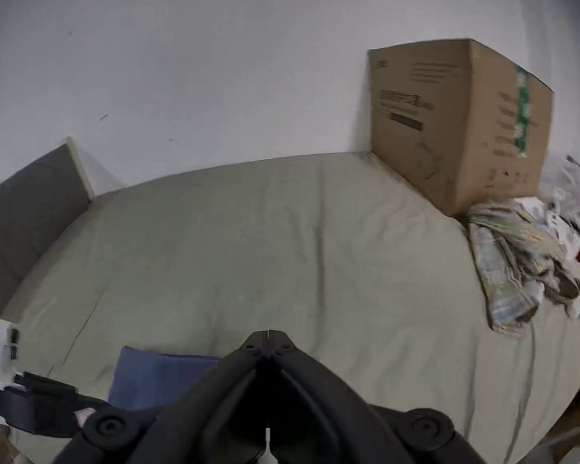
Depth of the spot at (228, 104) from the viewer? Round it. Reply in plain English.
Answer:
It's roughly 34 inches from the lens.
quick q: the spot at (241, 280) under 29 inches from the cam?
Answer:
yes
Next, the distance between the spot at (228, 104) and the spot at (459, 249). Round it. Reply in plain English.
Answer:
Best guess: 38 inches.
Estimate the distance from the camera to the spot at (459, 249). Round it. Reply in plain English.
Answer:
The depth is 18 inches.
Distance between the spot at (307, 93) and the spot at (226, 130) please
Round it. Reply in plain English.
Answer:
I'd say 15 inches.
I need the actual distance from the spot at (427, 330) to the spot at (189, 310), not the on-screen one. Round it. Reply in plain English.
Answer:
Straight line: 16 inches.
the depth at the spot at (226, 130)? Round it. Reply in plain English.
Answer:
It's about 36 inches away.
